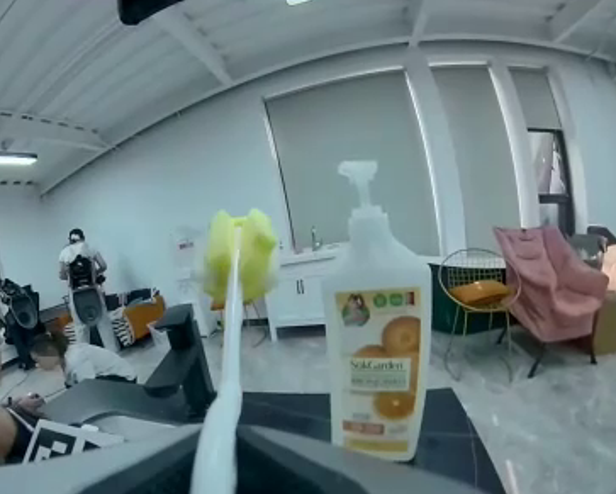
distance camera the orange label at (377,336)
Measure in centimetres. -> The camera sees the orange label at (377,336) at a depth of 21.7 centimetres.
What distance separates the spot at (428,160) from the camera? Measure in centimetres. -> Seen from the camera, the spot at (428,160) lies at a depth of 272.0 centimetres.
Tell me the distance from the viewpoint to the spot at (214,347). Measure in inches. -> Measured from the camera, the spot at (214,347) is 92.5 inches away.
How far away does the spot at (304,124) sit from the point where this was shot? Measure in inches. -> The camera is separated from the spot at (304,124) by 109.7 inches.
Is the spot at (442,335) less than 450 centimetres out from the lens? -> yes
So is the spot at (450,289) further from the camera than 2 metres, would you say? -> no
